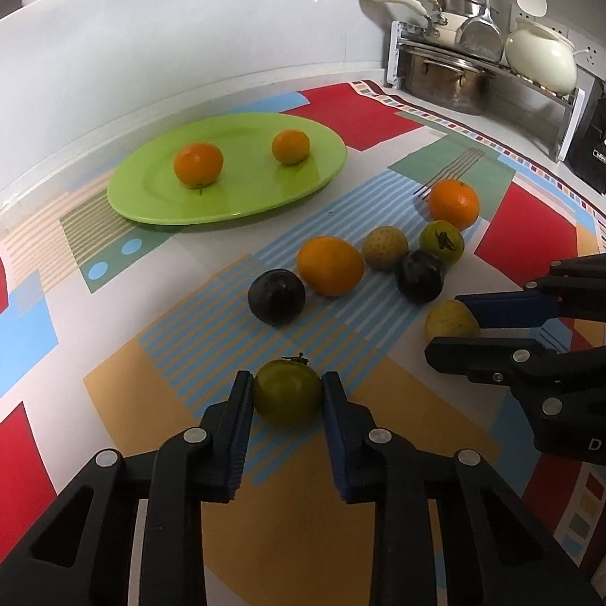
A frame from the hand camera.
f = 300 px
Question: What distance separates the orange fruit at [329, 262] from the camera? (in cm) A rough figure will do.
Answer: 14 centimetres.

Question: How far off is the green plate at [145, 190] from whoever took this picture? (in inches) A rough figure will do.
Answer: 9 inches.

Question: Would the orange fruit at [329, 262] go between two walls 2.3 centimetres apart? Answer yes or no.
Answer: No.

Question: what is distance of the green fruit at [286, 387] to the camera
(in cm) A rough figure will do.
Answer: 11 centimetres.

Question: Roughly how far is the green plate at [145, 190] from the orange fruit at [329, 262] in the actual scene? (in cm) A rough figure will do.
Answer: 18 centimetres.

